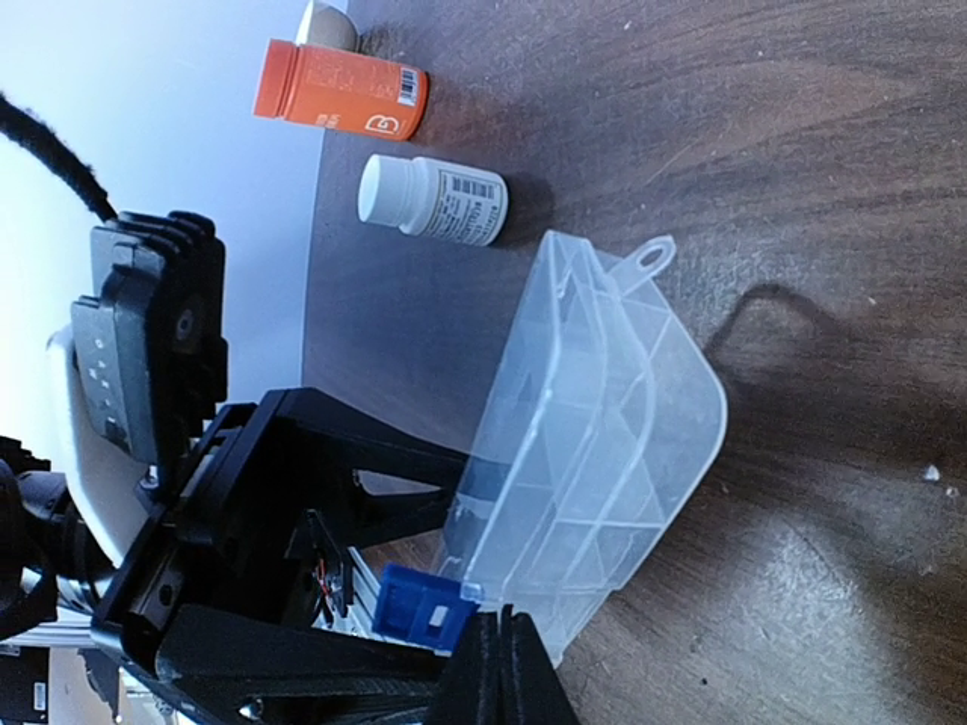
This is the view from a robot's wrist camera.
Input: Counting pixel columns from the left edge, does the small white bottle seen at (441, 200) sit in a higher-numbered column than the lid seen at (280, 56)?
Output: Yes
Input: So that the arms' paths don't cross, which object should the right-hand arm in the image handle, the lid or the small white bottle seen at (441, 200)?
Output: The small white bottle
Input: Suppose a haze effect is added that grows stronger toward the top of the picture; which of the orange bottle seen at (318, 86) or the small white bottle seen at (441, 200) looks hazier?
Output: The orange bottle
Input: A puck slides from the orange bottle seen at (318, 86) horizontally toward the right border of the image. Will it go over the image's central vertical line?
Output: Yes
